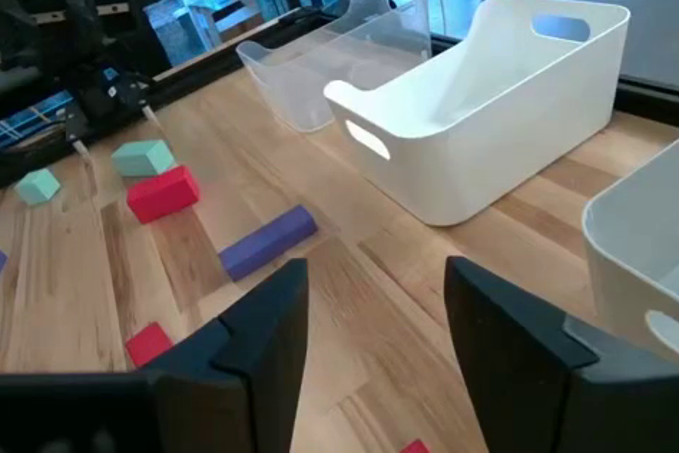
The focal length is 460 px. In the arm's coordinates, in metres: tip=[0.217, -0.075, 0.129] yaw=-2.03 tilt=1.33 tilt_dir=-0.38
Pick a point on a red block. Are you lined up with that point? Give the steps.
Red block: at (165, 192)
Where the gripper would land if lowered straight down: below the picture
Gap right in the picture ≈ -0.219 m
Gap up in the picture ≈ 0.283 m
Picture right, in the arm's axes = (cos(yaw), sin(yaw)) = (cos(-2.03), sin(-2.03)) = (-0.443, -0.896)
Picture up, in the arm's axes = (-sin(yaw), cos(yaw)) = (0.896, -0.443)
Move = gap right × picture right + gap up × picture up = -0.219 × (-0.443, -0.896) + 0.283 × (0.896, -0.443) = (0.351, 0.071) m
Target = tip + move = (0.217, -0.075) + (0.351, 0.071) = (0.568, -0.004) m
Length of the move = √(0.351² + 0.071²) = 0.358 m
Lined up (within 0.02 m)? 0.358 ≥ 0.02, so no
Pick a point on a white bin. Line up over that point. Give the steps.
White bin: at (461, 128)
Where the gripper would land if lowered straight down: below the picture
Gap right in the picture ≈ 0.045 m
Gap up in the picture ≈ 0.168 m
Picture right, in the arm's axes = (cos(yaw), sin(yaw)) = (cos(-2.03), sin(-2.03)) = (-0.443, -0.896)
Picture up, in the arm's axes = (-sin(yaw), cos(yaw)) = (0.896, -0.443)
Move = gap right × picture right + gap up × picture up = 0.045 × (-0.443, -0.896) + 0.168 × (0.896, -0.443) = (0.131, -0.115) m
Target = tip + move = (0.217, -0.075) + (0.131, -0.115) = (0.348, -0.190) m
Length of the move = √(0.131² + (-0.115)²) = 0.174 m
Lined up before moving (within 0.02 m)? 0.174 ≥ 0.02, so no
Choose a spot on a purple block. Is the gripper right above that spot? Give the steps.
Purple block: at (280, 235)
Where the gripper would land if lowered straight down: below the picture
Gap right in the picture ≈ -0.097 m
Gap up in the picture ≈ 0.192 m
Picture right, in the arm's axes = (cos(yaw), sin(yaw)) = (cos(-2.03), sin(-2.03)) = (-0.443, -0.896)
Picture up, in the arm's axes = (-sin(yaw), cos(yaw)) = (0.896, -0.443)
Move = gap right × picture right + gap up × picture up = -0.097 × (-0.443, -0.896) + 0.192 × (0.896, -0.443) = (0.215, 0.002) m
Target = tip + move = (0.217, -0.075) + (0.215, 0.002) = (0.432, -0.073) m
Length of the move = √(0.215² + 0.002²) = 0.215 m
Lined up (within 0.02 m)? 0.215 ≥ 0.02, so no
